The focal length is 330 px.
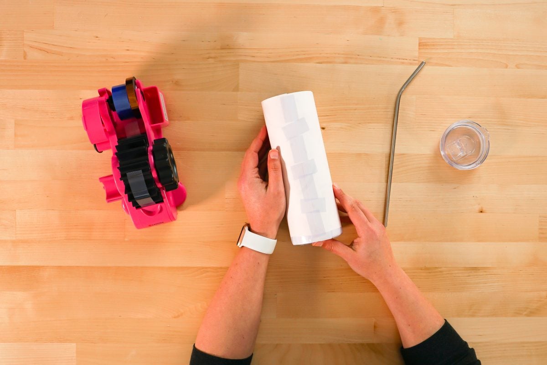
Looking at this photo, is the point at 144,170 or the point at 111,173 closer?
the point at 144,170

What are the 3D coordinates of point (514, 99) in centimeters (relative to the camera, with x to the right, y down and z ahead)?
(52, -18, 72)

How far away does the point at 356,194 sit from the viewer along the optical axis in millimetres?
707

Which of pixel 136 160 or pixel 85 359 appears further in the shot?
pixel 85 359

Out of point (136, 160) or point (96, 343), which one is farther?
point (96, 343)

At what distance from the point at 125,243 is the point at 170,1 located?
1.66 feet

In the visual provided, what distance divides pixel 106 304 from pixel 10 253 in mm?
217

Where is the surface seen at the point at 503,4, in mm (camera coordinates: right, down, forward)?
(489, -378, 711)

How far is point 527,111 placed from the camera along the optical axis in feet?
2.36

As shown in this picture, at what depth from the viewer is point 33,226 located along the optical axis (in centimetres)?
68

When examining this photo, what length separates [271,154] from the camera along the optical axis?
0.59m

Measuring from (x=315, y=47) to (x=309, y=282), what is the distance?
1.61 ft

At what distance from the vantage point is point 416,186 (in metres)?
0.71

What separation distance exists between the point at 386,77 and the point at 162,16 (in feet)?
1.57

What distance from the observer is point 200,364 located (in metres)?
0.62

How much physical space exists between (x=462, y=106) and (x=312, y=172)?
1.28 ft

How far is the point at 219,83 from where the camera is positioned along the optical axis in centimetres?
69

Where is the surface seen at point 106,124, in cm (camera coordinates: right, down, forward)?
(-30, -10, 60)

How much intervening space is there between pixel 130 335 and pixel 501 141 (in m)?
0.88

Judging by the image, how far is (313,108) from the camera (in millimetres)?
579

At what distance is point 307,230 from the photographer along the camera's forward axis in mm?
583
